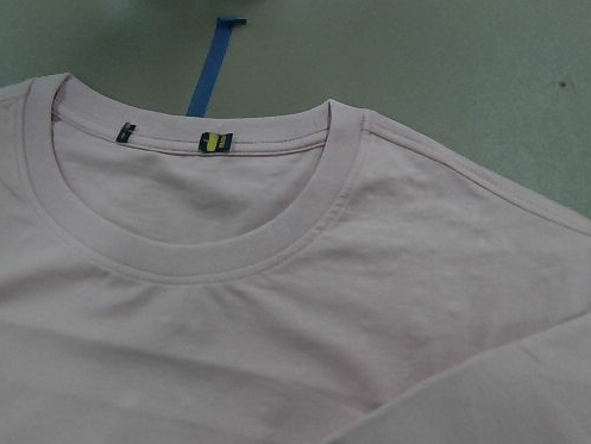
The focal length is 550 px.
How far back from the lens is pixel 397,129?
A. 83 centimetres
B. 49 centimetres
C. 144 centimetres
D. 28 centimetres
D. 28 centimetres

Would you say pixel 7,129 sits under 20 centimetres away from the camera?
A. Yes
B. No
B. No

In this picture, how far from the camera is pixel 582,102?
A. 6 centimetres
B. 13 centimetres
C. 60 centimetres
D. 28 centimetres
D. 28 centimetres

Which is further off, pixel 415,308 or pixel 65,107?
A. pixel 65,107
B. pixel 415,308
A. pixel 65,107

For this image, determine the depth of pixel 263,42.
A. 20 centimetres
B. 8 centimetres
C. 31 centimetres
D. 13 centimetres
C. 31 centimetres

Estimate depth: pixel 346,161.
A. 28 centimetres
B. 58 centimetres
A. 28 centimetres

